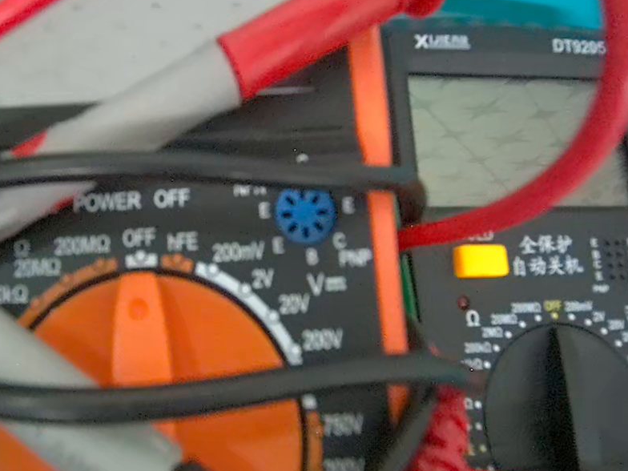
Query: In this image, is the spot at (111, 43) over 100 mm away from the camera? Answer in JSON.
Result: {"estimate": false}
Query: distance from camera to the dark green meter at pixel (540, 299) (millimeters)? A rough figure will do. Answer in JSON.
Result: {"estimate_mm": 164}
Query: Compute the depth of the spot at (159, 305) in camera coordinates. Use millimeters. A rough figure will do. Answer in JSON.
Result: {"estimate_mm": 73}
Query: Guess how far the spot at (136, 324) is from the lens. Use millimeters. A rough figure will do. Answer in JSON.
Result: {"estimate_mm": 71}
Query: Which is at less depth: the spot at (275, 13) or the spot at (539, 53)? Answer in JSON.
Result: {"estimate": "spot at (275, 13)"}
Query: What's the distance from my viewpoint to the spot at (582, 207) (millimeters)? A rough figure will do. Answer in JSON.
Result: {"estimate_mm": 172}
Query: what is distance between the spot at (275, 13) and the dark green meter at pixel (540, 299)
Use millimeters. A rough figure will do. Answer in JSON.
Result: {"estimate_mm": 119}
